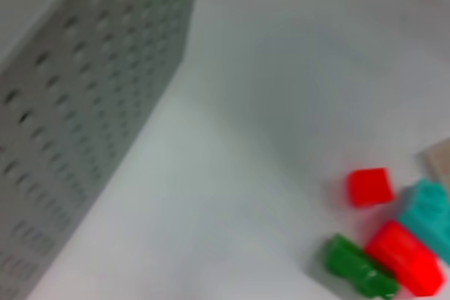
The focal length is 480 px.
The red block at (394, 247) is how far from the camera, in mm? Around 212 mm.
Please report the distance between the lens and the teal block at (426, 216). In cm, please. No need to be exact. Around 21 cm.
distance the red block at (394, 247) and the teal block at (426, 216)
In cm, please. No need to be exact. Around 2 cm.
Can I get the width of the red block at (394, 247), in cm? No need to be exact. Around 2 cm.
